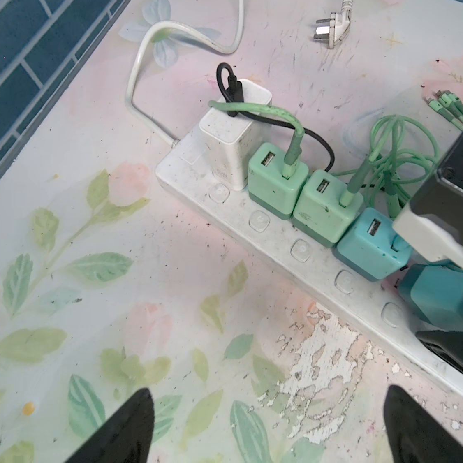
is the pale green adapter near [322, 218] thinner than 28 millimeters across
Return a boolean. false
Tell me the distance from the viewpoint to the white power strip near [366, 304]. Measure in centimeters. 22.0
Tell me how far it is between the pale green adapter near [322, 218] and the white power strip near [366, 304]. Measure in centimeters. 7.5
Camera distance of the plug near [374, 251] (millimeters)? 188
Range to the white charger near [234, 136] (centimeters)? 19.8
